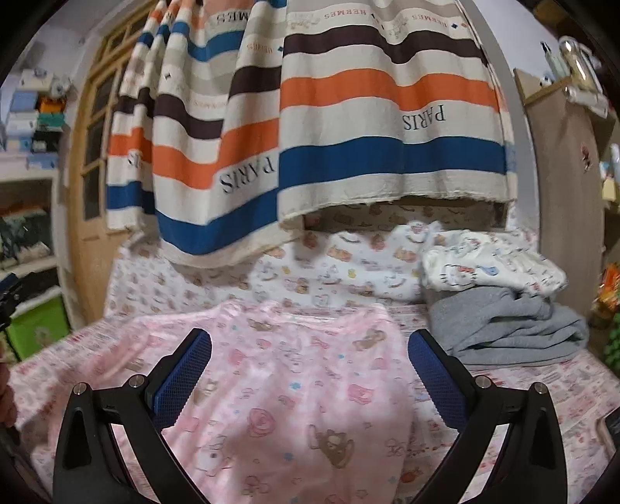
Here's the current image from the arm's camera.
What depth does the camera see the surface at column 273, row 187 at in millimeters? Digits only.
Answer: 447
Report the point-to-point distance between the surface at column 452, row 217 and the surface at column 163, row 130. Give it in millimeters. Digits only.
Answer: 679
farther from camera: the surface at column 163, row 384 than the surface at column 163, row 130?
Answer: No
